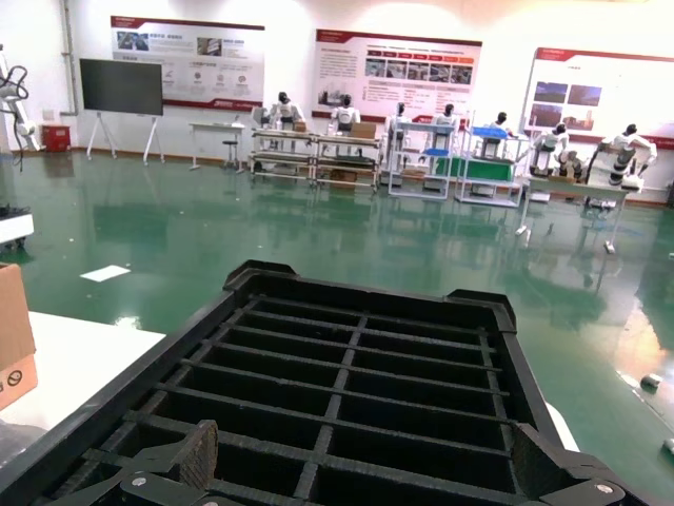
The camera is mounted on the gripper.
[request] Hey, which is nearer the camera, the surface at [330, 99] or the surface at [165, 213]?
[reply] surface at [165, 213]
[request] Hey, which is nearer the camera, the surface at [577, 342] or the surface at [224, 155]?
[reply] surface at [577, 342]
[request] Find the distance between the surface at [185, 130] and the surface at [224, 155]. In metres, please.
[reply] 0.84
[request] What's the depth to the surface at [423, 163] (metres)?
[reply] 6.70
[request] Roughly how far is the surface at [304, 181] from the surface at [423, 163] in the actual scene (metres)?
[reply] 2.03
[request] camera to the surface at [304, 181] distance pls
In metres, please.
[reply] 7.14
[request] Compute the norm of the vector from the surface at [165, 213] to the surface at [330, 99]. In metres, please.
[reply] 3.65
